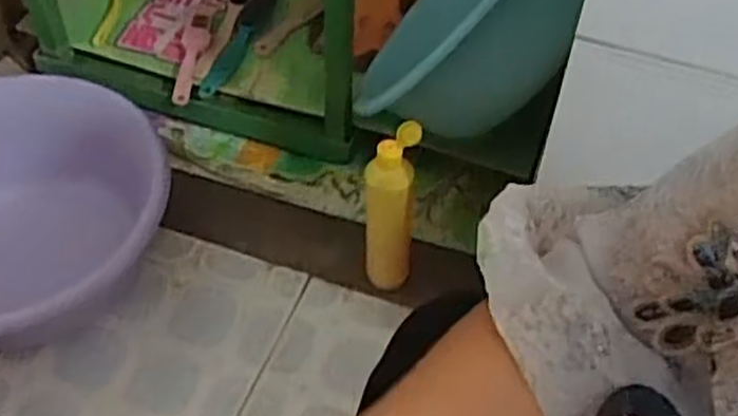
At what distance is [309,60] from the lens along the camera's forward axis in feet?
3.934

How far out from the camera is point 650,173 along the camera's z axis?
2.160 feet

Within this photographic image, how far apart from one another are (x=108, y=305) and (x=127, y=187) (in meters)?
0.157

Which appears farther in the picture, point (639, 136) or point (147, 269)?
point (147, 269)

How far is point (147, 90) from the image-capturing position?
1.185m

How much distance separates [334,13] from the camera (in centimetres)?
120.0

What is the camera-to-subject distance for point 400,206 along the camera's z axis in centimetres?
90.8

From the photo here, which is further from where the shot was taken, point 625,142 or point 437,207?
point 437,207

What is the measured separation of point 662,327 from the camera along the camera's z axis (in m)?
0.377

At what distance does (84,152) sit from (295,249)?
11.20 inches

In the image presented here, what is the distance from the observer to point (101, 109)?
40.87 inches

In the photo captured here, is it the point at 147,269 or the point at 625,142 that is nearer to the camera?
the point at 625,142

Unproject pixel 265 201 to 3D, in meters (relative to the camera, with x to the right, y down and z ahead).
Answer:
(-0.134, -0.009, 1.100)

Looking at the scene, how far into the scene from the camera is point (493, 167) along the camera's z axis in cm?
110.7

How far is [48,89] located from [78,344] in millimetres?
309

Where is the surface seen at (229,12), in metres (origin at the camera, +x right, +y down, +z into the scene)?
(-0.201, -0.282, 1.219)

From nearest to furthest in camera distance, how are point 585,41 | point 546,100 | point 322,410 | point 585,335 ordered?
point 585,335 → point 585,41 → point 322,410 → point 546,100

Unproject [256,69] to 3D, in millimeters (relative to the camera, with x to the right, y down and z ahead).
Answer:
(-155, -191, 1160)

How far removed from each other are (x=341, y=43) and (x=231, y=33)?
15.6cm

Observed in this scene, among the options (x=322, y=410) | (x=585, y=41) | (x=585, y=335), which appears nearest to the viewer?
(x=585, y=335)

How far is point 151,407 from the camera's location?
93.3 cm

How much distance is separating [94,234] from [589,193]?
748mm

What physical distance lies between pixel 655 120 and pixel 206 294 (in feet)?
1.936
